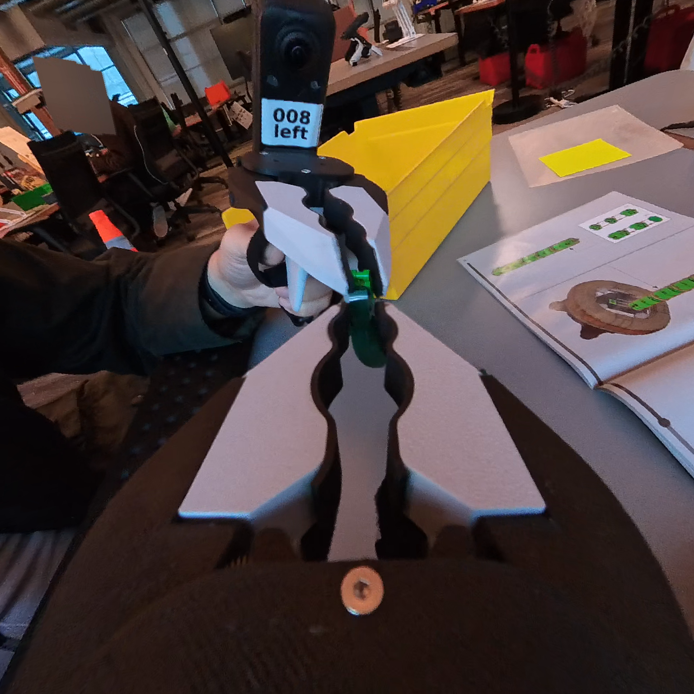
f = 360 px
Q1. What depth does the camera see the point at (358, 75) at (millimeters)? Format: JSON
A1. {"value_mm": 1349}

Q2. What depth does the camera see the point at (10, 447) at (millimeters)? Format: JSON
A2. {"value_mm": 320}

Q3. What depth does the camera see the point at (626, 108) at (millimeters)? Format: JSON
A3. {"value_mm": 491}

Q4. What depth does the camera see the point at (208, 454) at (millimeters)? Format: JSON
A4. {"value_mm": 77}

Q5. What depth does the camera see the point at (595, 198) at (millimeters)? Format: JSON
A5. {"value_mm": 359}

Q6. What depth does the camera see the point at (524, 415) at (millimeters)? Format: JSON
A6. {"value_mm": 82}

